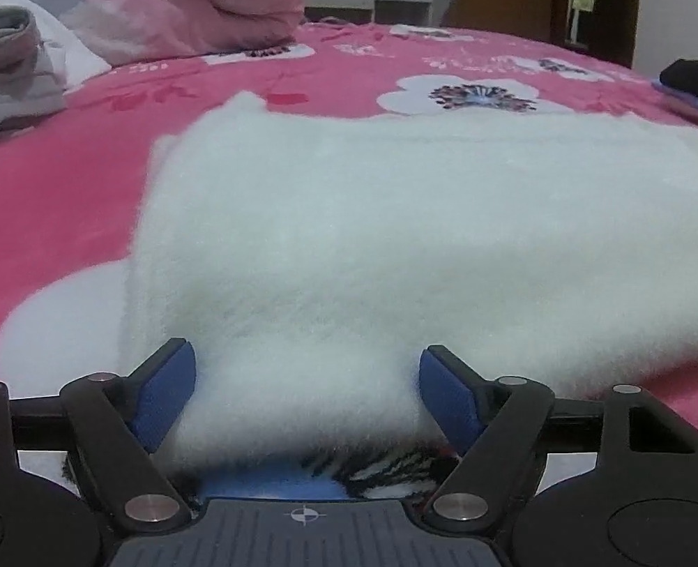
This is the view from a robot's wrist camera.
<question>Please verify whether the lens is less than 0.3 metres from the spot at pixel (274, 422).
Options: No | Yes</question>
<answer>Yes</answer>
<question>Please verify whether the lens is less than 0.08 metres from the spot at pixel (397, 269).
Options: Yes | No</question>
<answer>No</answer>
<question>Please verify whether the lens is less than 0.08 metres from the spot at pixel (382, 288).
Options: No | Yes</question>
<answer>No</answer>
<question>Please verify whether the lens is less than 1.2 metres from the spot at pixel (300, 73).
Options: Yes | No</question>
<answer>Yes</answer>
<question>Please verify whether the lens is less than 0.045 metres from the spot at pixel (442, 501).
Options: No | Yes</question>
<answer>No</answer>
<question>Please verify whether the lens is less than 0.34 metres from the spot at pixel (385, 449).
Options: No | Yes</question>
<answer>Yes</answer>
